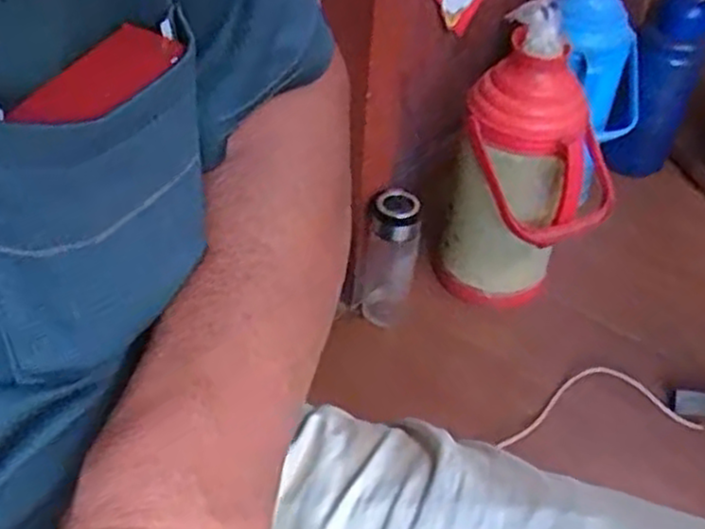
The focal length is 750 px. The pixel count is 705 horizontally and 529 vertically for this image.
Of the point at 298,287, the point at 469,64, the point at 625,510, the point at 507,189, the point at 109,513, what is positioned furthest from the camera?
the point at 469,64

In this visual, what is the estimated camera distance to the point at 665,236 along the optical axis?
132.6 centimetres

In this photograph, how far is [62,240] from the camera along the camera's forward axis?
208 millimetres

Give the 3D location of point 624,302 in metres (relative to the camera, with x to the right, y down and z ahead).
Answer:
(0.475, 0.066, 1.313)

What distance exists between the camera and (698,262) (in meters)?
1.271

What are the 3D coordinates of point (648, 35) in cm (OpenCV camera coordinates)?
(46.0, -35.5, 117.3)

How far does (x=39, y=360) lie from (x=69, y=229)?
53mm

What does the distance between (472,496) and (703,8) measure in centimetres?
109.6

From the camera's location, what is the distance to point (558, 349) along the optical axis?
103.0 centimetres

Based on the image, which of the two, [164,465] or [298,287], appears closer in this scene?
[164,465]

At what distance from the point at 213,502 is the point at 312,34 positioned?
0.652 feet

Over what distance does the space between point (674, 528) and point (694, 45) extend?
1.049m

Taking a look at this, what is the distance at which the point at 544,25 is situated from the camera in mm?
849

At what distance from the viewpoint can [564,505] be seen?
327mm

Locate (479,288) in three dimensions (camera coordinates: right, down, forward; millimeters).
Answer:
(175, 33, 1035)

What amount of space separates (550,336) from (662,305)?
0.333 m

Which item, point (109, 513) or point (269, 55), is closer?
point (109, 513)

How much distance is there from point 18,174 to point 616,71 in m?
1.025

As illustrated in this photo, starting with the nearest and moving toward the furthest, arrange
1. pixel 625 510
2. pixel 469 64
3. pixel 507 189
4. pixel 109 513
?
pixel 109 513 < pixel 625 510 < pixel 507 189 < pixel 469 64

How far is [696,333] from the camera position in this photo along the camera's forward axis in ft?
3.857

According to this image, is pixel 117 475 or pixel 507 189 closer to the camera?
pixel 117 475

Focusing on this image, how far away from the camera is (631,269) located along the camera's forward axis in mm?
1339

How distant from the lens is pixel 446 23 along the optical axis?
1018mm
